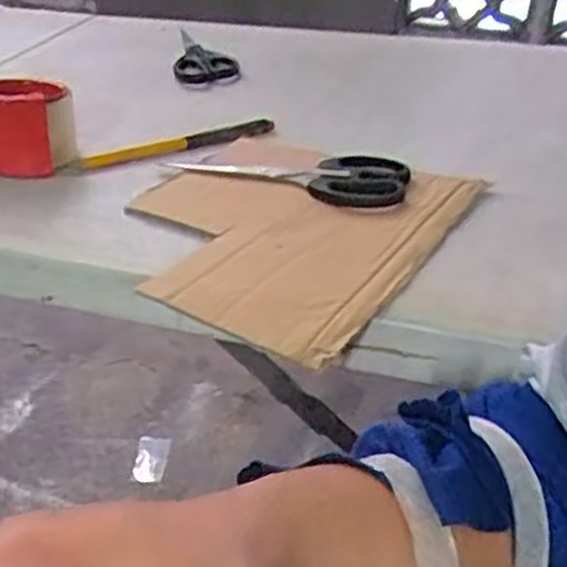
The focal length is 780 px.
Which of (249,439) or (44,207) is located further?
(249,439)

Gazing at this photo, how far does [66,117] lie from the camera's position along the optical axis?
0.585 meters

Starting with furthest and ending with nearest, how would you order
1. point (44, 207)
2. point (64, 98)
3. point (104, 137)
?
point (104, 137), point (64, 98), point (44, 207)

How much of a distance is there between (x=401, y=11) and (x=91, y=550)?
267.4 centimetres

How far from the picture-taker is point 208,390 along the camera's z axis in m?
1.601

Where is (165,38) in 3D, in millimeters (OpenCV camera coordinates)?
(-145, -300, 953)

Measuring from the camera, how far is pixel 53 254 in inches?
18.65

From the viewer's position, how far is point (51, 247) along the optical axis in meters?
0.480

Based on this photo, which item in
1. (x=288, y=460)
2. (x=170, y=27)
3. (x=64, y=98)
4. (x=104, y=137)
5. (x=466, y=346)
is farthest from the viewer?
(x=288, y=460)

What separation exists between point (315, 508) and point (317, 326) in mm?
147

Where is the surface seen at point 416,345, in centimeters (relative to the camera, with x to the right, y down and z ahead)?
(7.1, 3.3, 42.4)

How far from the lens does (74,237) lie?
0.494 metres

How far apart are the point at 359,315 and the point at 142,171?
253mm

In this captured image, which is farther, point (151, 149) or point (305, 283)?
point (151, 149)

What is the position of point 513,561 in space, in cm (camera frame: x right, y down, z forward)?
(8.7, 10.6, 30.0)

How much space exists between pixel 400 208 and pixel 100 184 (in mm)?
219

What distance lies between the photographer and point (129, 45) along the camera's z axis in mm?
956

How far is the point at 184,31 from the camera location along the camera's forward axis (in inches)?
37.52

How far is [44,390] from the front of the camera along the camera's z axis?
1613 millimetres

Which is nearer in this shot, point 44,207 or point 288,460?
point 44,207

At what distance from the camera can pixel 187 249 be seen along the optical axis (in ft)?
1.562

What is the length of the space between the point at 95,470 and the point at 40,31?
0.767 meters

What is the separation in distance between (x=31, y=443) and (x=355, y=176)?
3.690 feet
